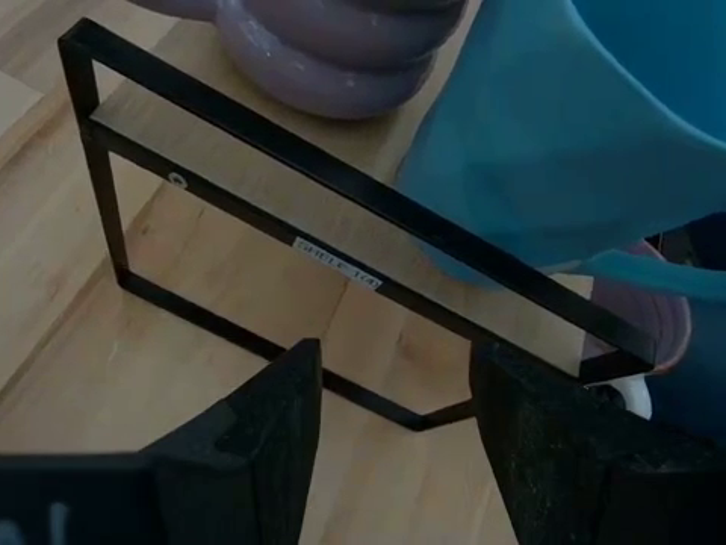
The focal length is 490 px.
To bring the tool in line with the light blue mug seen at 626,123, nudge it right.
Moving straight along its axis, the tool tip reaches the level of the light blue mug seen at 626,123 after 8 millimetres.
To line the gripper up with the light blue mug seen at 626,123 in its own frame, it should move 45 millimetres to the right and 51 millimetres up.
